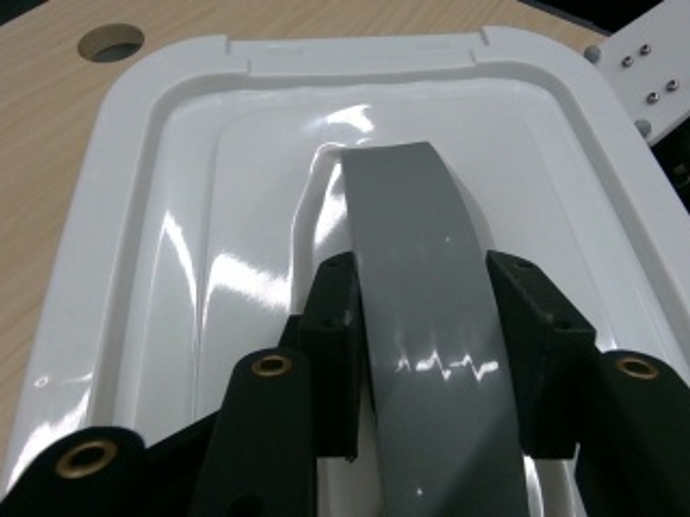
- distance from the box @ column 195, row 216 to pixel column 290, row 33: 28 cm
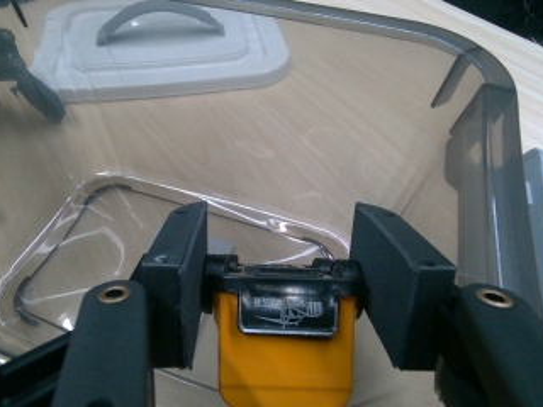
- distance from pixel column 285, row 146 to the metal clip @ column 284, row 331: 21 cm
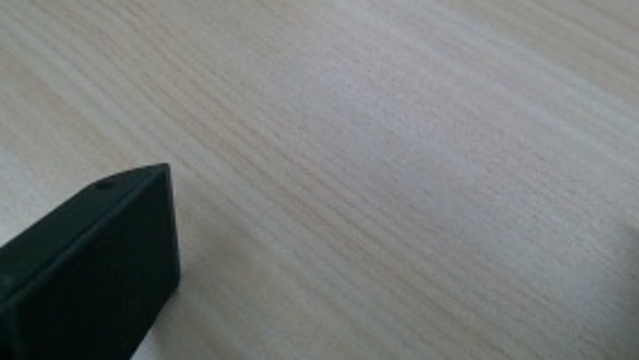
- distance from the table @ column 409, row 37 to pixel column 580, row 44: 4 cm
